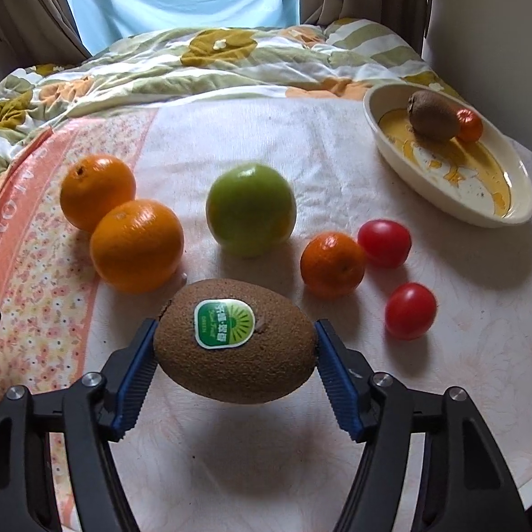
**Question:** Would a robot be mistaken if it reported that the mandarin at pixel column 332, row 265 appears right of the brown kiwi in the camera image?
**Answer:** No.

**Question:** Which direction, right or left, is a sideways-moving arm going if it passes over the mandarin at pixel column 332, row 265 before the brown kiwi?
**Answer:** Left.

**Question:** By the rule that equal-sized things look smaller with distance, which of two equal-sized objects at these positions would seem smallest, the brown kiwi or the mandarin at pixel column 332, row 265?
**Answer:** The mandarin.

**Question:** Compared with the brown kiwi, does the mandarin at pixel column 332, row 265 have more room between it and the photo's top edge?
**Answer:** No.

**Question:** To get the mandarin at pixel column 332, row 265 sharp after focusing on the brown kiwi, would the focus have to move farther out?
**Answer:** Yes.

